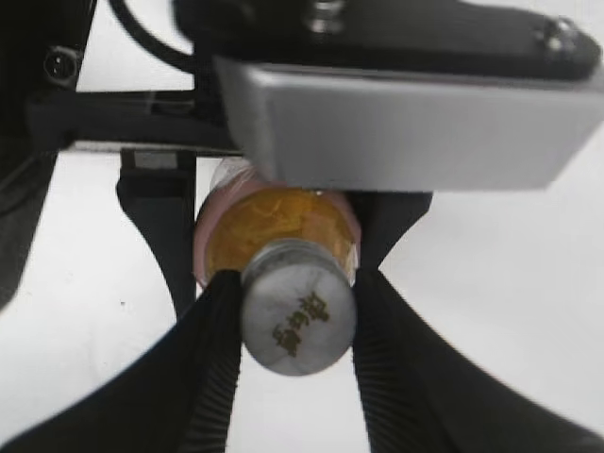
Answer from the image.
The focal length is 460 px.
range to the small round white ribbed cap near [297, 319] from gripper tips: 1 centimeter
